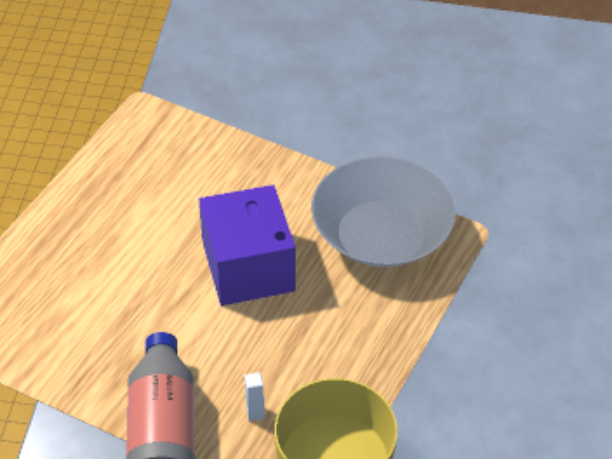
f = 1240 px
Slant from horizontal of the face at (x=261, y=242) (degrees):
0
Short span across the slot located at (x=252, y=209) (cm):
1.2
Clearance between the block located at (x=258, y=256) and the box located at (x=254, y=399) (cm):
12.5
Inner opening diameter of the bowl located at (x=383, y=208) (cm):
14.3
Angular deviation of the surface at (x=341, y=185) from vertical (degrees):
35
